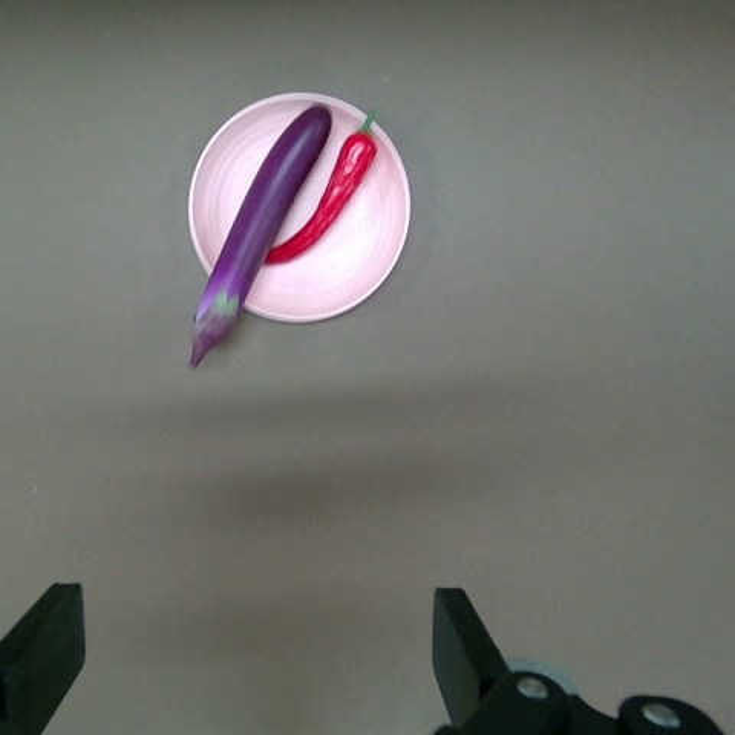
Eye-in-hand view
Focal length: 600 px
Along the approach direction, how far must the gripper still advance to reach the eggplant at (265, 207)?
Approx. 355mm.
